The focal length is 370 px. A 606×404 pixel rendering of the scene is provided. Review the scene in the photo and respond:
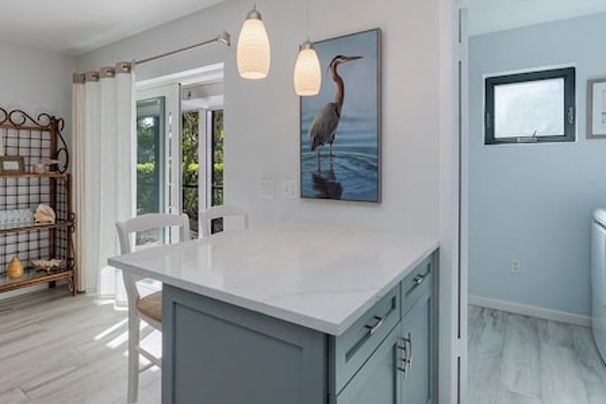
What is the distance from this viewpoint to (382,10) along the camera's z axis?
1.95m

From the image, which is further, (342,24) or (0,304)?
(0,304)

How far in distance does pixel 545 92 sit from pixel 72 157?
14.3 ft

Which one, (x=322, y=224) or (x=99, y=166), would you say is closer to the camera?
(x=322, y=224)

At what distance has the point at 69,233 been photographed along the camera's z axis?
3.46m

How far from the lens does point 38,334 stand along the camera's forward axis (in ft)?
8.95

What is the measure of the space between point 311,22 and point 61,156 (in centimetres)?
305

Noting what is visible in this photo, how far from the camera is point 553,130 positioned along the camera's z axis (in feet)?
10.2

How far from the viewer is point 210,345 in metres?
1.19

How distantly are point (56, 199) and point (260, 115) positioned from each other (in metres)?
2.68

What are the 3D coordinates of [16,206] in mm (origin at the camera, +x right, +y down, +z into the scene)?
(-2802, 35, 3431)

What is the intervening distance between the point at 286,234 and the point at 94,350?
5.54 feet

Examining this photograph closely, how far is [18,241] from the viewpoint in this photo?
11.3 ft

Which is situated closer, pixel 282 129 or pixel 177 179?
pixel 282 129

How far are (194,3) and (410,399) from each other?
272 centimetres

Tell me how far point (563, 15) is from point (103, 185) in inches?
157

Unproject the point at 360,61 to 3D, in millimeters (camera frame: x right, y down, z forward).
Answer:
(304, -770, 2003)

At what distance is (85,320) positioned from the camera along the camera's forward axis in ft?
9.78

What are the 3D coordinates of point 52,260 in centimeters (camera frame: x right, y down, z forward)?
(-249, 57, 354)

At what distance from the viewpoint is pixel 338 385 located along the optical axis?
3.25ft

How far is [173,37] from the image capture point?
2.86 meters
